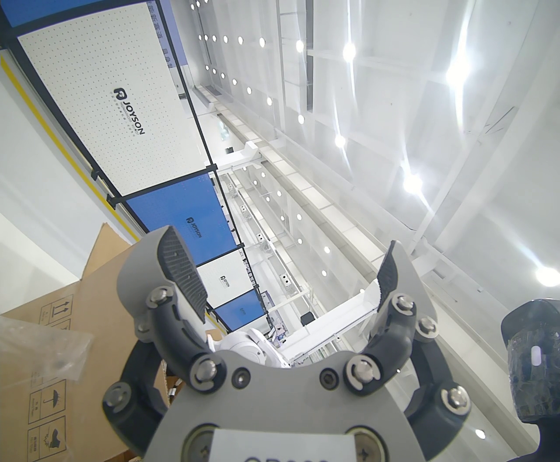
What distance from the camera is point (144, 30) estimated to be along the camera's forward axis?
1.495 metres

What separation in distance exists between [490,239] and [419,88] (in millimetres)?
3942

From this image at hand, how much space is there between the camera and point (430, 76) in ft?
14.442

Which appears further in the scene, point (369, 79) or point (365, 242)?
point (365, 242)

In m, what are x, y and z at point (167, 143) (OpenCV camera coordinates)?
(-1.209, -0.900, 2.090)

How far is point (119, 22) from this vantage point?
139.5cm

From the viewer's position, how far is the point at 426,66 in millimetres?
4376

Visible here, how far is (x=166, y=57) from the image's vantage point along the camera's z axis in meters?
1.689

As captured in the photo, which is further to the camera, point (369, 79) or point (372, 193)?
point (372, 193)

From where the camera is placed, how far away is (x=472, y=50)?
354.0cm

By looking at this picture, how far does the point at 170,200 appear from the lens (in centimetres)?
248.7

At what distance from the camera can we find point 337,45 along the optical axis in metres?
5.954

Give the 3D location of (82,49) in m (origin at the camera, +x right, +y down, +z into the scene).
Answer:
(-1.539, -1.372, 1.388)

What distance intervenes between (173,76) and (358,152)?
21.208ft

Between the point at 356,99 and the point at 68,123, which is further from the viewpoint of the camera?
the point at 356,99

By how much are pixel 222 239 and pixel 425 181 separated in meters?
5.618

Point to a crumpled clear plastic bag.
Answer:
(43, 346)

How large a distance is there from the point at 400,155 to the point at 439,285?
421.3 cm
